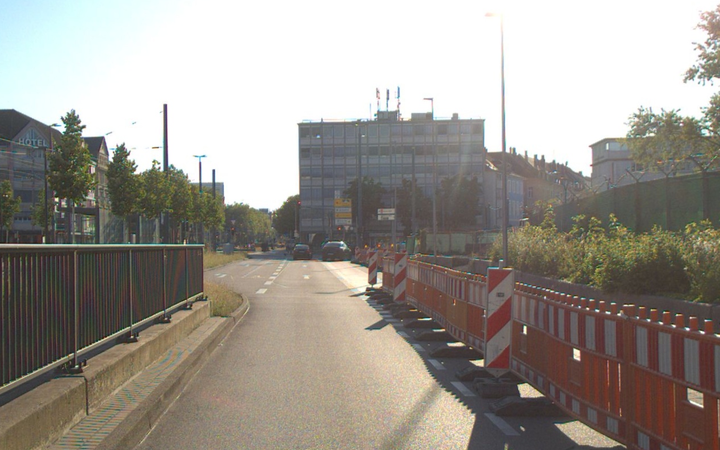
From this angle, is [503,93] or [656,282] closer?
[656,282]

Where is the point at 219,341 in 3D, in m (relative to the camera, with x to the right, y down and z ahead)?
(-2.13, 1.69, 13.80)

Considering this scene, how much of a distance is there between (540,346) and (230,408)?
3.21 metres

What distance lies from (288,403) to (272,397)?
0.33 meters

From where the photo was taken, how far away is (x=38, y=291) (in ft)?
21.0

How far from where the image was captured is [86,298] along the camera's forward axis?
794 centimetres

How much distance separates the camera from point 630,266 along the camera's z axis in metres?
14.6

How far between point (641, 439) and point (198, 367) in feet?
19.7

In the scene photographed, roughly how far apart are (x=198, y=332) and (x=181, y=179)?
4902 cm

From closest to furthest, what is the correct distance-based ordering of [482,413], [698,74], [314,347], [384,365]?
[482,413], [384,365], [314,347], [698,74]

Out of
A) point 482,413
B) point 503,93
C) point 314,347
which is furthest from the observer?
point 503,93

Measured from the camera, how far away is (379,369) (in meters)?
11.3

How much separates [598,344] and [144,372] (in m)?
4.72

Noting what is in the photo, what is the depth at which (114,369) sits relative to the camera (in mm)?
8081

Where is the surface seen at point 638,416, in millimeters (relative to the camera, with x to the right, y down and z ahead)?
(1990, 1305, 6631)

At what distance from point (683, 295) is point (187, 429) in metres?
8.02

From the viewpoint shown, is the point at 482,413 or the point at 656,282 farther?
the point at 656,282

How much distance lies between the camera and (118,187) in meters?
41.0

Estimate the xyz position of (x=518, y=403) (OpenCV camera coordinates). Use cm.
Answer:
(148, 159, 864)

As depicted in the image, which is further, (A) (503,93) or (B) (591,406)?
(A) (503,93)

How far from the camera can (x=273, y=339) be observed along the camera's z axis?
14.7 metres

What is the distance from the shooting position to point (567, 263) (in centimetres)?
2133

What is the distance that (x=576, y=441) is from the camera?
24.3ft
